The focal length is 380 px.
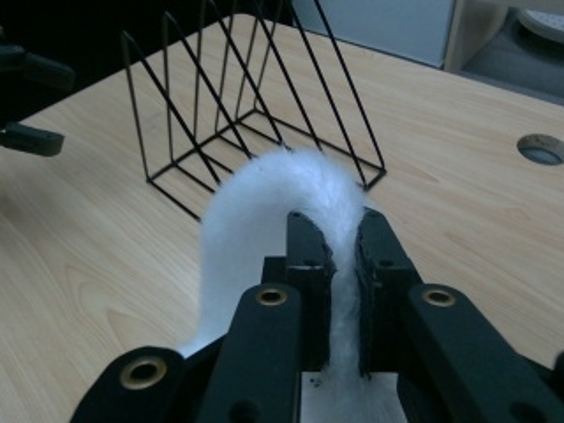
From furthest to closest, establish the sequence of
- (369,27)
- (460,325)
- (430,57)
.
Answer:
1. (369,27)
2. (430,57)
3. (460,325)

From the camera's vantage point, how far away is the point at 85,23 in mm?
1411

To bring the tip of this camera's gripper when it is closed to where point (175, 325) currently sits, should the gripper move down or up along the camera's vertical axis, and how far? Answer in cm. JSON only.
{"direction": "down", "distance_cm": 8.0}

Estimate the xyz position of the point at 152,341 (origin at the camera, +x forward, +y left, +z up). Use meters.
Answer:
(0.290, 0.096, -0.097)

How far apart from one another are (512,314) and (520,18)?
71.05 inches

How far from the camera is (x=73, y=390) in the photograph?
273 millimetres

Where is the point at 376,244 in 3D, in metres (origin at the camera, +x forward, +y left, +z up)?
(0.087, -0.022, -0.007)

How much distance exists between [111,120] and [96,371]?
0.331 metres

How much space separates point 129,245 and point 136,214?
3.9cm

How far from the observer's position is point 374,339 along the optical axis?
7.9 cm

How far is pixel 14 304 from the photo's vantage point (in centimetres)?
32.8

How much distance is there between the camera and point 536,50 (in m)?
1.556

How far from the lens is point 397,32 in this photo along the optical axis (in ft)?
4.860

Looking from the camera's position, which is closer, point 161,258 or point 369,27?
point 161,258

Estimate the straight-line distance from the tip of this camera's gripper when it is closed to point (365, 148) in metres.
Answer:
0.311

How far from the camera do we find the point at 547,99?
1.338 metres

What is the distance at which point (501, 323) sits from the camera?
0.264 meters

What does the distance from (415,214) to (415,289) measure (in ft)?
0.930

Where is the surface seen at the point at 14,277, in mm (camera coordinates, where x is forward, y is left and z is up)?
(348, 235, -58)

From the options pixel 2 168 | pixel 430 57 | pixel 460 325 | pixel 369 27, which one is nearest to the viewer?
pixel 460 325

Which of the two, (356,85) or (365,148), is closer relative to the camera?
(365,148)

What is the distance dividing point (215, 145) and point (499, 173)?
29.8 cm

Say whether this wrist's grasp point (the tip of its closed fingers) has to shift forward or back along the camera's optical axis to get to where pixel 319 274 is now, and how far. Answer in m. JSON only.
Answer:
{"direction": "back", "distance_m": 0.033}

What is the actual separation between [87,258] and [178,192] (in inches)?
4.03

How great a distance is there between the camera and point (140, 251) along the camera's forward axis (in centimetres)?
35.0

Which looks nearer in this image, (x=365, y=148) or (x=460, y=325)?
(x=460, y=325)

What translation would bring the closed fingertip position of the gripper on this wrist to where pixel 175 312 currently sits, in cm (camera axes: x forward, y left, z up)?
(19.2, 9.7, -7.3)
